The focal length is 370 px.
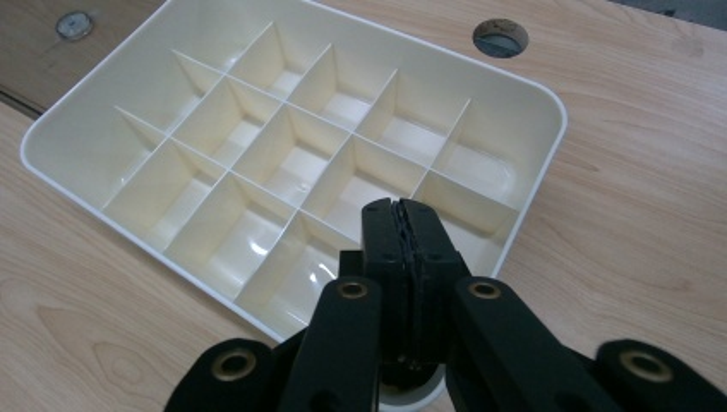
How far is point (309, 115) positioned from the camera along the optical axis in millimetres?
258

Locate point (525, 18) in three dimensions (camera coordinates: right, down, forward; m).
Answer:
(0.154, -0.177, 0.347)

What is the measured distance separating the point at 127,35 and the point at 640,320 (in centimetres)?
50.7

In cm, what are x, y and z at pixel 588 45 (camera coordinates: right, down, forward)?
(20.1, -14.3, 32.7)

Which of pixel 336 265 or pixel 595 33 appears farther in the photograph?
pixel 595 33

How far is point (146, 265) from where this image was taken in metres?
0.274

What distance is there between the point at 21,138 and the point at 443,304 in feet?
1.380

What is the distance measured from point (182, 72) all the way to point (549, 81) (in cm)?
31.0

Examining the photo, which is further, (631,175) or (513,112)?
(631,175)

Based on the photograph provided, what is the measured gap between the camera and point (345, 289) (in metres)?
0.073

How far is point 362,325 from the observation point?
0.062 m

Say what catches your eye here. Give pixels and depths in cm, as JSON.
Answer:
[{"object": "white box", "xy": [549, 110], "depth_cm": 21.8}]

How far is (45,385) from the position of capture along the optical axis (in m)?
0.245

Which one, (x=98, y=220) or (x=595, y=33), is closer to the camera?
(x=98, y=220)

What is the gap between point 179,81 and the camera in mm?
312

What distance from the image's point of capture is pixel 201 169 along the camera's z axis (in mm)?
293

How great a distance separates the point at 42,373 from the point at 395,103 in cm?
31.2

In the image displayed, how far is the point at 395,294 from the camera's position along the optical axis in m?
0.081
